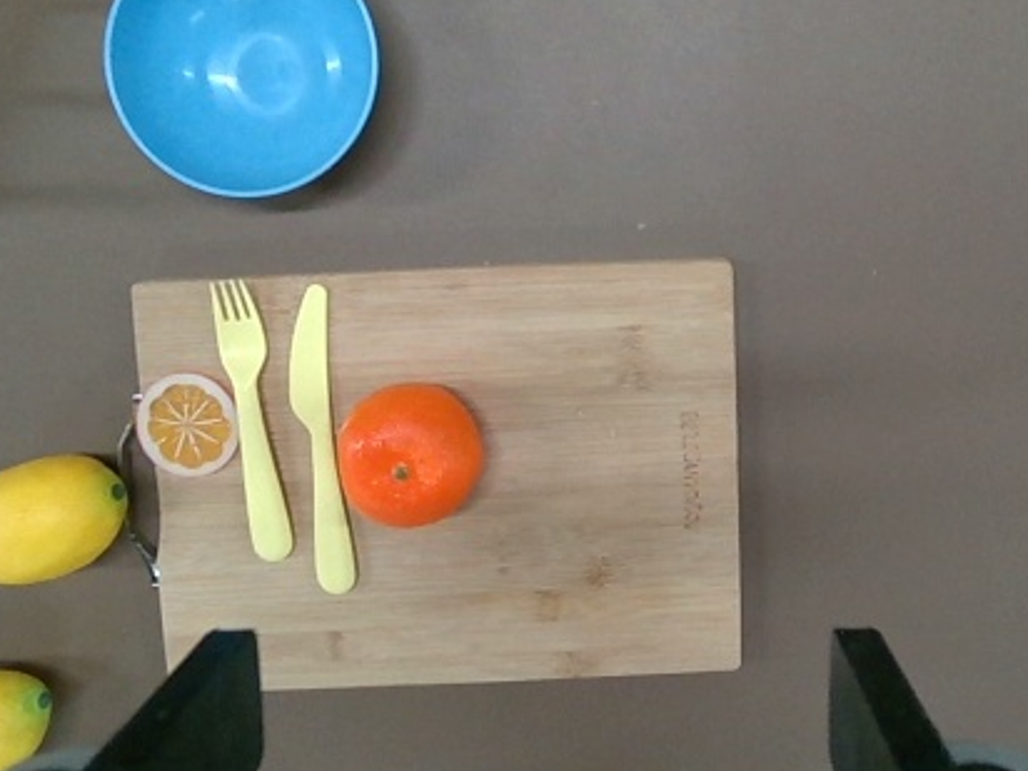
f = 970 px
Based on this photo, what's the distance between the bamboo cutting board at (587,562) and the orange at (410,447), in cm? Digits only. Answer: 13.4
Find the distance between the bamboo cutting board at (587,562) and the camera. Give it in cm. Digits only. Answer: 54.9
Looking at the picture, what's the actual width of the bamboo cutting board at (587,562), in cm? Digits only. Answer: 32.3
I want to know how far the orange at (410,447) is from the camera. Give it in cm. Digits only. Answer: 48.1
